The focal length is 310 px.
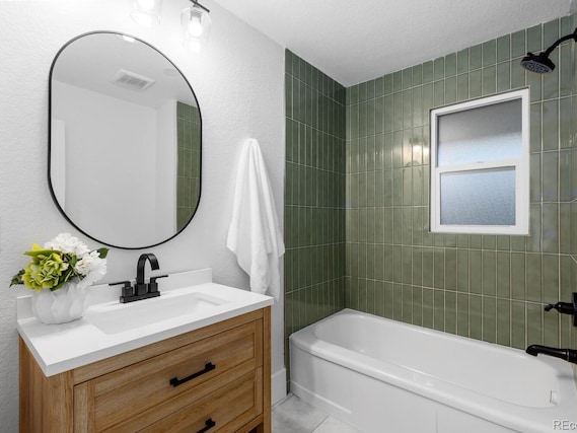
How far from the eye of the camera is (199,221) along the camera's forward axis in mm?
1673

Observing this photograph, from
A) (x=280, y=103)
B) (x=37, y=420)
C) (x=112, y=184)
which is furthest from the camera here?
(x=280, y=103)

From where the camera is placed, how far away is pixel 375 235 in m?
2.60

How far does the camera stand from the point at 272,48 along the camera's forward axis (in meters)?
2.11

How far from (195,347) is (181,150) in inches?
37.9

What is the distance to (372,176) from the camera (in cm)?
261

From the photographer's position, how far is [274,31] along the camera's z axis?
6.64 ft

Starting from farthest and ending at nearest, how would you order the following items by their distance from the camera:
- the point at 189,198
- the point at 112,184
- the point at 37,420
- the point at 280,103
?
the point at 280,103 → the point at 189,198 → the point at 112,184 → the point at 37,420

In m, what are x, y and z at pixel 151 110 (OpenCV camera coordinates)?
(-0.66, -0.51, 1.48)

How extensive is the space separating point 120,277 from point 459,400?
66.1 inches

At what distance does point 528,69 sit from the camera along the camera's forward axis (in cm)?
171

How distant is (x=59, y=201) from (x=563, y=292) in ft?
8.70

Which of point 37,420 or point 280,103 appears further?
point 280,103

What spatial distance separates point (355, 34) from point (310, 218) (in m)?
1.31

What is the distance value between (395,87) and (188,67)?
1684 mm

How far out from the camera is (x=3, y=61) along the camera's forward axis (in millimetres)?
1085

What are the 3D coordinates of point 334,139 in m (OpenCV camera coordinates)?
(0.40, -0.67, 2.65)

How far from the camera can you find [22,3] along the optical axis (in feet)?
3.70

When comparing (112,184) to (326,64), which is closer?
(112,184)

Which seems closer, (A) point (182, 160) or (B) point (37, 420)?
(B) point (37, 420)

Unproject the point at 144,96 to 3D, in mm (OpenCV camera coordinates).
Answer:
(-681, -568, 1459)

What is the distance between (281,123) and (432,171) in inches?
47.3

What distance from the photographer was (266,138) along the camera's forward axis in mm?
2061
